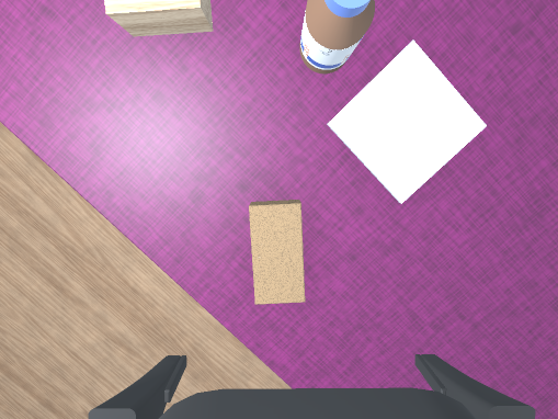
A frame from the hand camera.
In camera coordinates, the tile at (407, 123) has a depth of 31.3 centimeters.
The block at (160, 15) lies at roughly 26.8 centimeters from the camera.
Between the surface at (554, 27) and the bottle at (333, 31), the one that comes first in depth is the bottle at (333, 31).
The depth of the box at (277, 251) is 30.7 centimeters.
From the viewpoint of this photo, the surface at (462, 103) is 31.0 centimeters away.
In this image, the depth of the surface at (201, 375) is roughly 115.5 centimeters.
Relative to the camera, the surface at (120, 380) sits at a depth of 115.8 centimeters.
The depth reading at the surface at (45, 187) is 105.6 centimeters.
